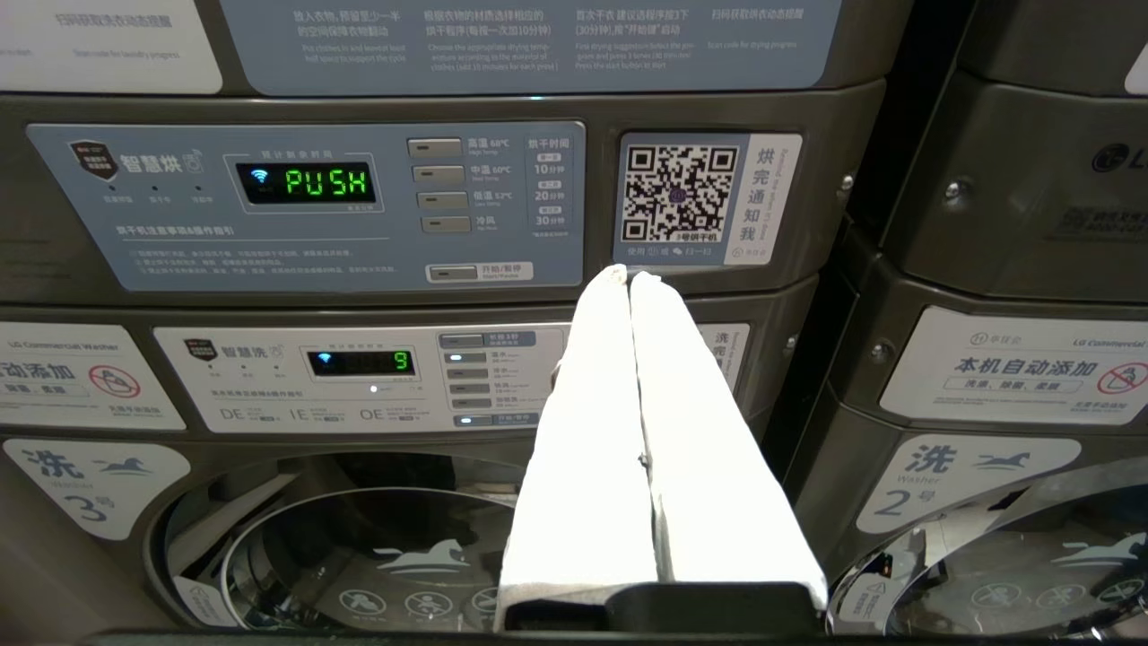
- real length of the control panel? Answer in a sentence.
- I'd guess 0.290 m.
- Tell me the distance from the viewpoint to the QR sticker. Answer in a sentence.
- I'd estimate 0.343 m.
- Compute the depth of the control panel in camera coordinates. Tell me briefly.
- Depth: 0.325 m.
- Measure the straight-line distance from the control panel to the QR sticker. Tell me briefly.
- Best guess: 0.228 m.
